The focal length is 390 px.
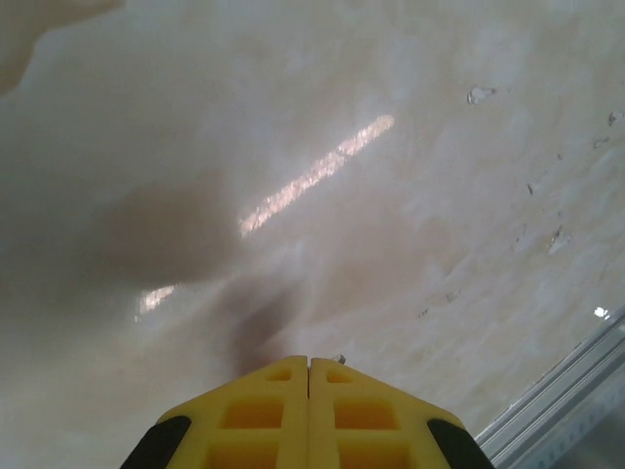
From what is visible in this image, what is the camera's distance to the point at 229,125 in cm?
9.5

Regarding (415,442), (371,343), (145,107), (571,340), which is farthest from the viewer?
(571,340)

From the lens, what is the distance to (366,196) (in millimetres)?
122

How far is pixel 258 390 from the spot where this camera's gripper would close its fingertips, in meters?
0.023

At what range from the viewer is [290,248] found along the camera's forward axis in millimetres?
117

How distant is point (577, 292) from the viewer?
209mm

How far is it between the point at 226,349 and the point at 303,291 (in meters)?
0.031

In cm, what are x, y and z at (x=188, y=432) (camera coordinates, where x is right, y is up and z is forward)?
(-1.8, -3.1, 6.0)

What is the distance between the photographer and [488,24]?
115 millimetres

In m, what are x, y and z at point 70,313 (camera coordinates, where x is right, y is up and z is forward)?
(-0.060, -0.019, 0.097)

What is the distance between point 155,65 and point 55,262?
5.2cm

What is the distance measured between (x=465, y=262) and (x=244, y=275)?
3.66 inches

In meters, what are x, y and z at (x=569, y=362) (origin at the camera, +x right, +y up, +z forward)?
(0.171, -0.081, 0.247)

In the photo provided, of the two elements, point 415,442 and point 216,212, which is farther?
point 216,212

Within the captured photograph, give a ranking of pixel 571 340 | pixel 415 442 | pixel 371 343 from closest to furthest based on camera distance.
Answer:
pixel 415 442, pixel 371 343, pixel 571 340

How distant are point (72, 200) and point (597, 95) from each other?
0.605ft

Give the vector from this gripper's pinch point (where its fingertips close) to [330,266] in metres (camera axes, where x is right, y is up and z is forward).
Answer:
(0.007, 0.025, 0.033)

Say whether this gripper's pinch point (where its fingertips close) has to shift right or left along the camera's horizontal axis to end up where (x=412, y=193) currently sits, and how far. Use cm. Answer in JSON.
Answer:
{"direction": "right", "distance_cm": 3.5}

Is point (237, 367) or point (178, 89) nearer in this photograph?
point (178, 89)

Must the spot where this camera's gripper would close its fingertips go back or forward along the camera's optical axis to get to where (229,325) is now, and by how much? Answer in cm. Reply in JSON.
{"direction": "forward", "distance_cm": 2.6}

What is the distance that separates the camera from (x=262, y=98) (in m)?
0.095

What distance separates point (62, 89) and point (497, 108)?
0.417 ft

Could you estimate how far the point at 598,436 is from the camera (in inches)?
13.09

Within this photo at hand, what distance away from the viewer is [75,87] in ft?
0.258

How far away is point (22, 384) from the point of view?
99 mm

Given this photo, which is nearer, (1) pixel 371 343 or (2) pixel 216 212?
(2) pixel 216 212
